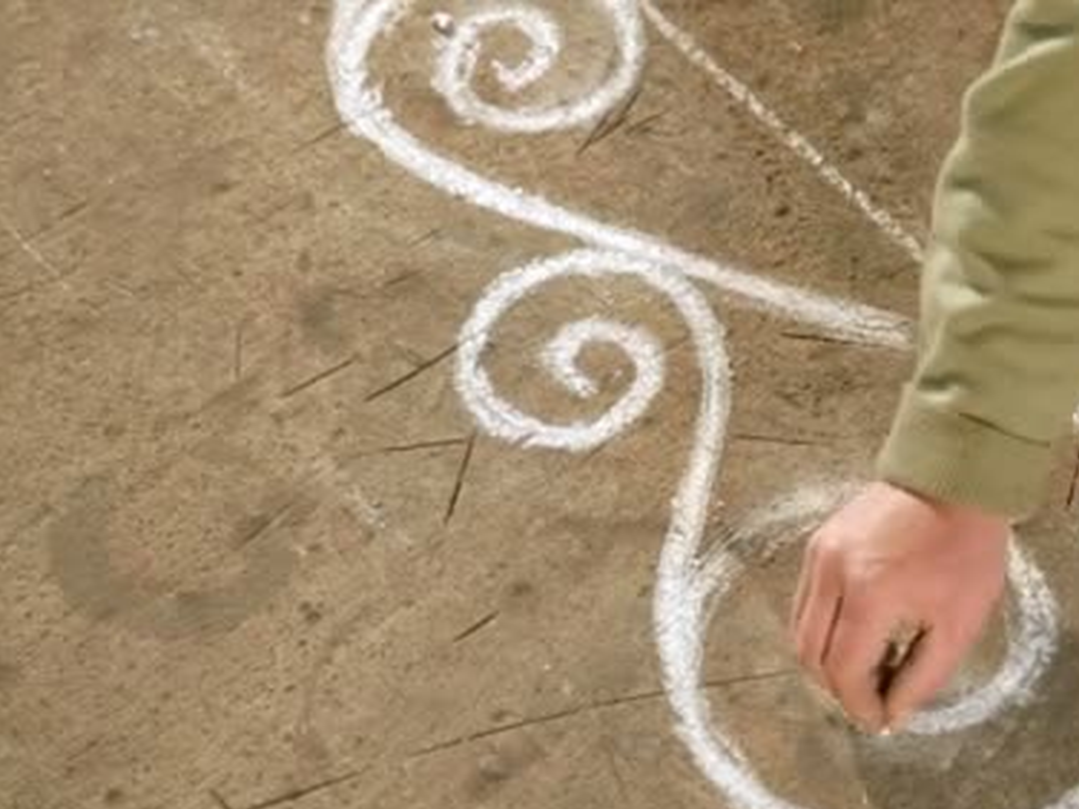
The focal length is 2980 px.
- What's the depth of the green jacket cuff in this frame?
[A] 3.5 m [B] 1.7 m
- [B] 1.7 m
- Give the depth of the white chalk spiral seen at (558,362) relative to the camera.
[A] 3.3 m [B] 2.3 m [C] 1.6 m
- [B] 2.3 m
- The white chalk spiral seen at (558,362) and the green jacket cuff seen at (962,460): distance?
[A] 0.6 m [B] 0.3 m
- [A] 0.6 m
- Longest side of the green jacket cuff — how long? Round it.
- 0.1 m.
